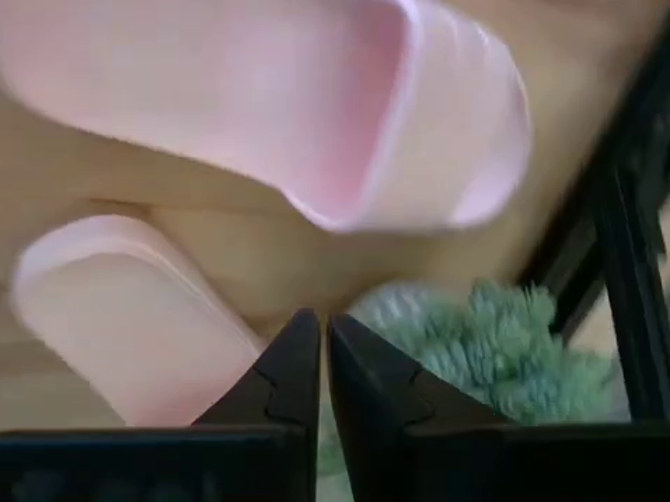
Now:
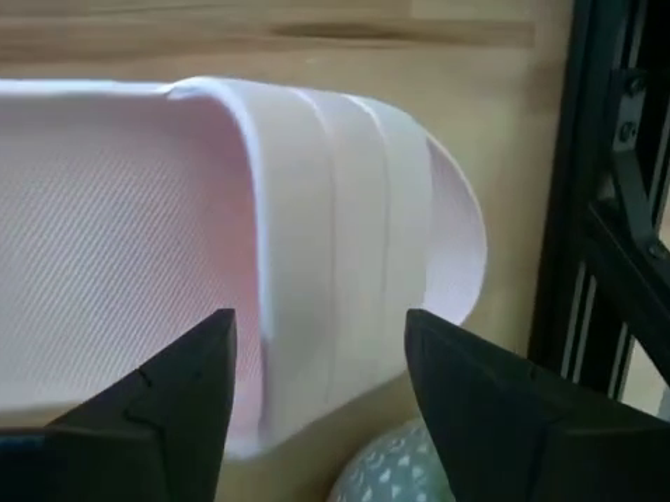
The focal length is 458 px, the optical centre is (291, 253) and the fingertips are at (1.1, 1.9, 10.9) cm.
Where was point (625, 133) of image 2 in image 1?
[668, 122]
